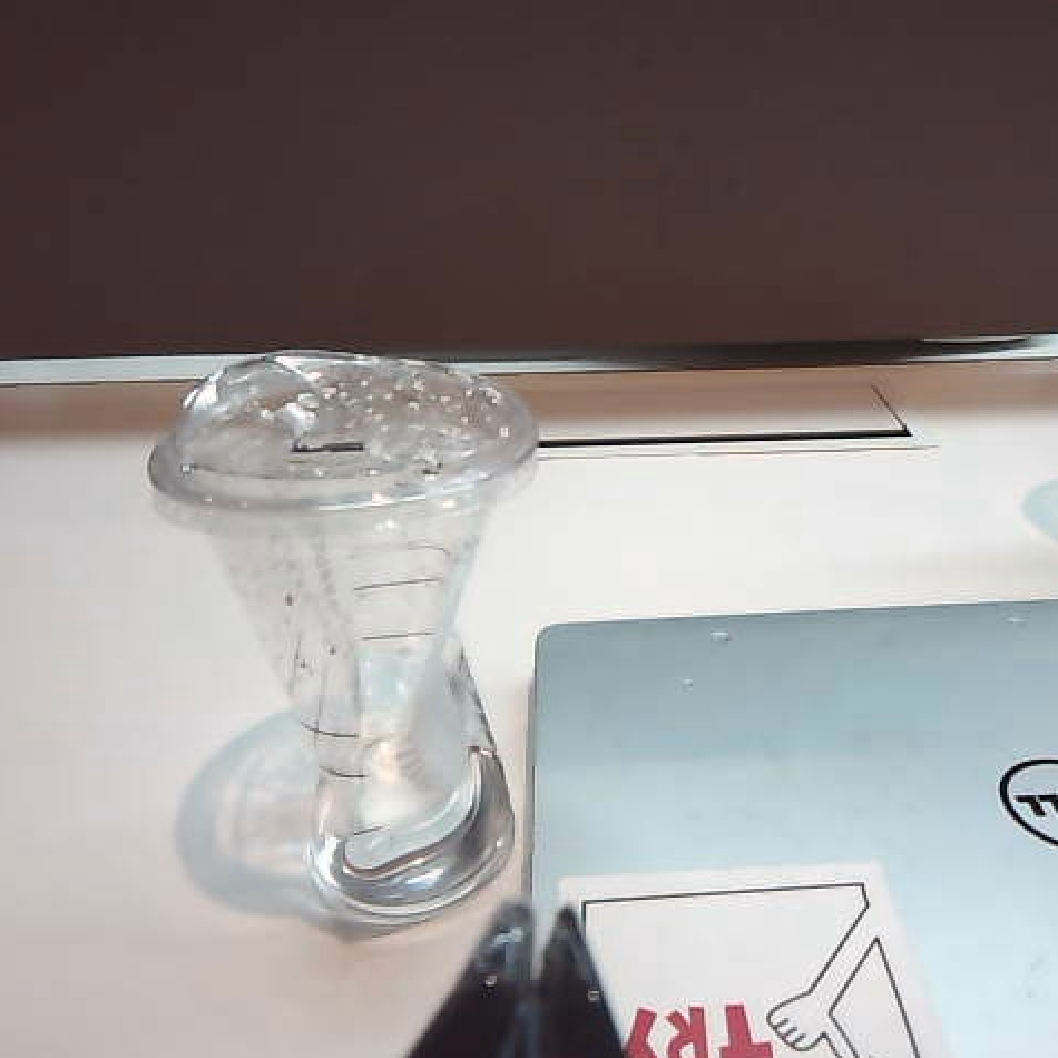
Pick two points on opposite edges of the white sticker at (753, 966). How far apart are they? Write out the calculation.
Actual span ~ 8.1 cm
Endpoints: (595, 966), (912, 966)
Span in the image = 912 - 595 = 317 px
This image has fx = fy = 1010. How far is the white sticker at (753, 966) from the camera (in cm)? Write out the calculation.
Depth = focal length * actual span / span in the image = 1010 * 8.1 / 317 = 25.8 cm
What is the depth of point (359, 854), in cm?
29.0
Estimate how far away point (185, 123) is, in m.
0.627
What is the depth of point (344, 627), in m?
0.240
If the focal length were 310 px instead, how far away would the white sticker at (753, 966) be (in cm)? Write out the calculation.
Depth = focal length * actual span / span in the image = 310 * 8.1 / 317 = 7.9 cm
